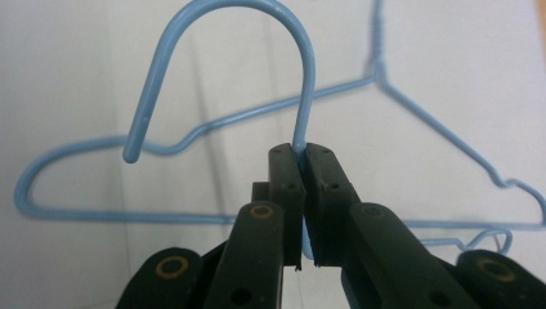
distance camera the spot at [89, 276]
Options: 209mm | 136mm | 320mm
136mm

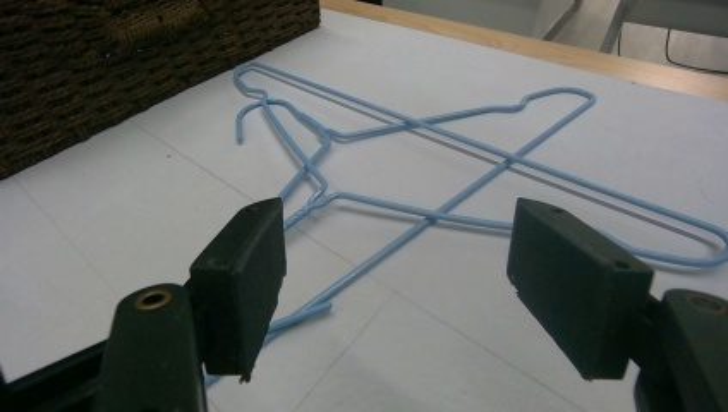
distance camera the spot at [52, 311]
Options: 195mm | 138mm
195mm

